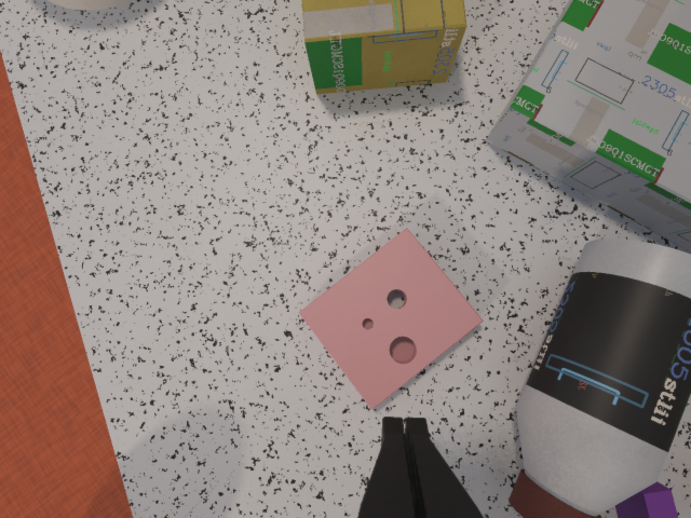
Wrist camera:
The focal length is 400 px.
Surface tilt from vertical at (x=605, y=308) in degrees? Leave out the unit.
40
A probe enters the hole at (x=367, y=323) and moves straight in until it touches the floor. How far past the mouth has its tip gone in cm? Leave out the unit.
0.5
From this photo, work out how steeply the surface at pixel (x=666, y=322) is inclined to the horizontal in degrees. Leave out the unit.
7
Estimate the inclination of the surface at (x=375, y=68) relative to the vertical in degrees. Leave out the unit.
0
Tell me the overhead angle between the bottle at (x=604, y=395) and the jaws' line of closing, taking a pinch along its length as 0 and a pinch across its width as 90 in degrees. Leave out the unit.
66
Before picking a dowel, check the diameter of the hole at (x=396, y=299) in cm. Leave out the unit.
0.9
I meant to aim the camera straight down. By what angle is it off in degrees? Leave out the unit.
7
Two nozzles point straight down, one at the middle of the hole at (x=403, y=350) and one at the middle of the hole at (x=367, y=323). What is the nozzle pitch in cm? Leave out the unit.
2.0
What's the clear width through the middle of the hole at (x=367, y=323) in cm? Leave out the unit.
0.5
